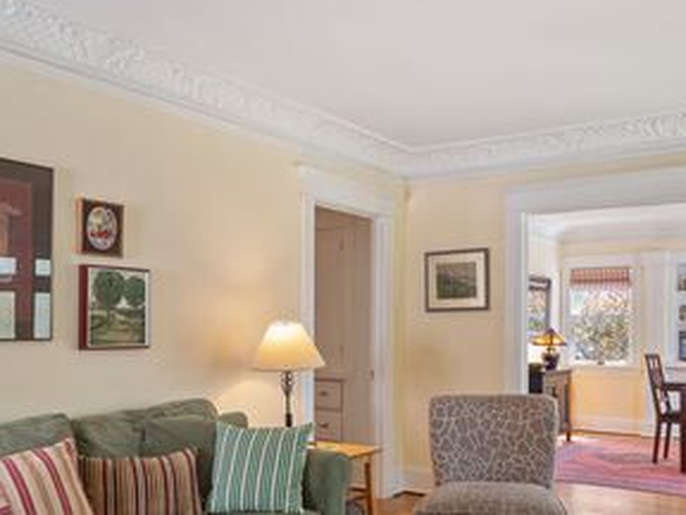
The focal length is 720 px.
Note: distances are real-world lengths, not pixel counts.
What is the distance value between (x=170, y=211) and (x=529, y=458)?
2266mm

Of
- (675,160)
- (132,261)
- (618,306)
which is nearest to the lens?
(132,261)

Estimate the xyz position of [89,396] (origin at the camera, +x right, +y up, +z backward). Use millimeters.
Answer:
(-1151, -653, -3375)

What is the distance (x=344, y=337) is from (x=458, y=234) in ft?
3.92

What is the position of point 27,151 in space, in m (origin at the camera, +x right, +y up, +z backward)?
(-1.33, 0.44, -3.26)

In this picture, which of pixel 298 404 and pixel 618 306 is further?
pixel 618 306

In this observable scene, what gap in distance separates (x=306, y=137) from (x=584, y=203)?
1.89m

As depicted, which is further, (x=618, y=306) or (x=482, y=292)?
(x=618, y=306)

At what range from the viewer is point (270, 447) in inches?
123

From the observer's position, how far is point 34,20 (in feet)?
10.5

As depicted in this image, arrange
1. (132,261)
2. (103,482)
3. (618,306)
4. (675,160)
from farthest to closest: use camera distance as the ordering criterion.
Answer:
(618,306), (675,160), (132,261), (103,482)

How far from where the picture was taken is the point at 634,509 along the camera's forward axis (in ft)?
15.5

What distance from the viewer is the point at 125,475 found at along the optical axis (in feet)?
9.52

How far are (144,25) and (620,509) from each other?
4.20 metres

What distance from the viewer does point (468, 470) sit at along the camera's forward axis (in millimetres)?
3712

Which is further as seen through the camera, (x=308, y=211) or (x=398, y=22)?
(x=308, y=211)

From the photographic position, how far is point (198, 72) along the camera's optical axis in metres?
3.82

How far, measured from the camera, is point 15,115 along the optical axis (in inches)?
127

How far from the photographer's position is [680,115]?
4.27m

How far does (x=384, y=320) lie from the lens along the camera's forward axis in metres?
5.27

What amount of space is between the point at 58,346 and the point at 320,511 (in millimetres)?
1373

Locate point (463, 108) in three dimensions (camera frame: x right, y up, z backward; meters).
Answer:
(0.74, 0.88, -4.36)

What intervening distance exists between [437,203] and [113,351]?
9.14 ft
